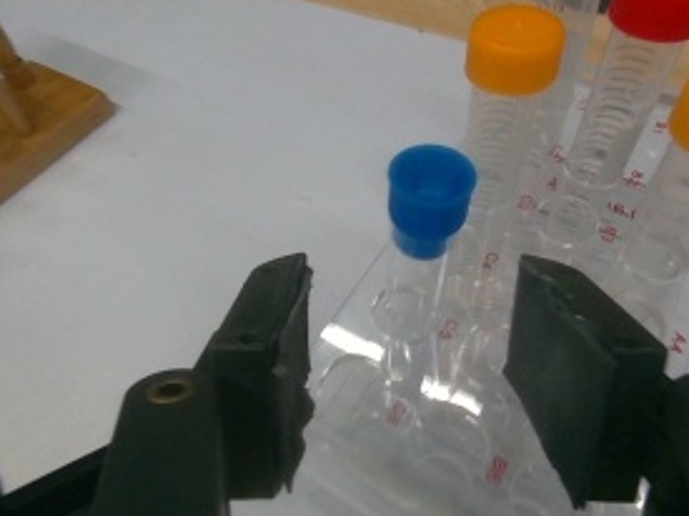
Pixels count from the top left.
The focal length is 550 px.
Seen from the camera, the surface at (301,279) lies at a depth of 9.4 centimeters.
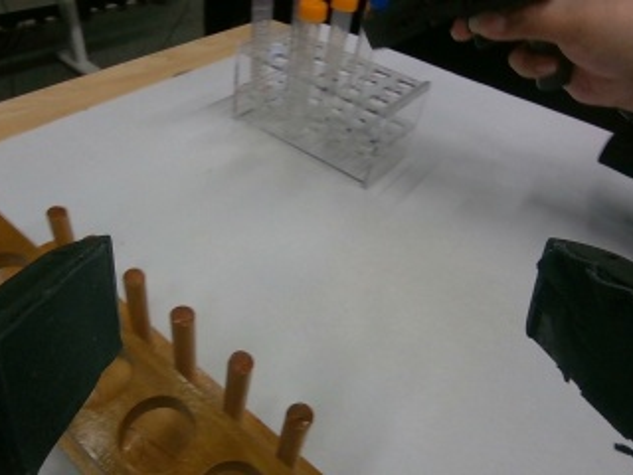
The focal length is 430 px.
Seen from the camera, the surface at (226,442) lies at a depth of 12.8 centimeters.
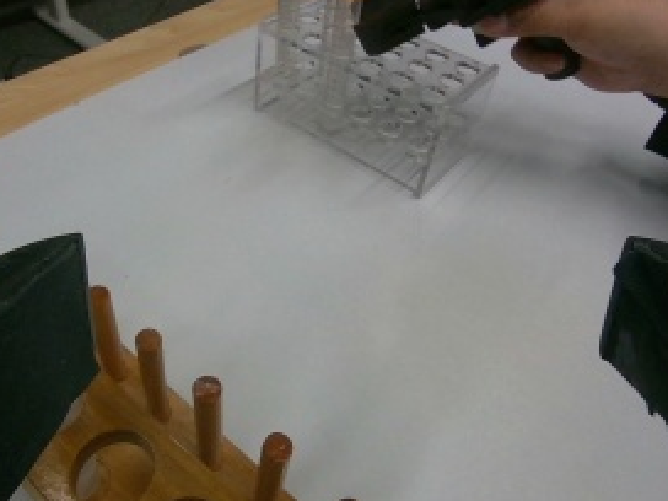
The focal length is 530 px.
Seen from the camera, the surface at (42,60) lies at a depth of 153.5 centimeters.
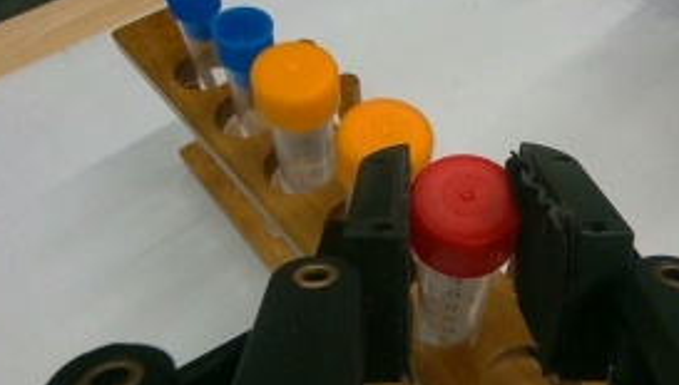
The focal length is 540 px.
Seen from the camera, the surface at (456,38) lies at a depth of 32.1 centimeters.
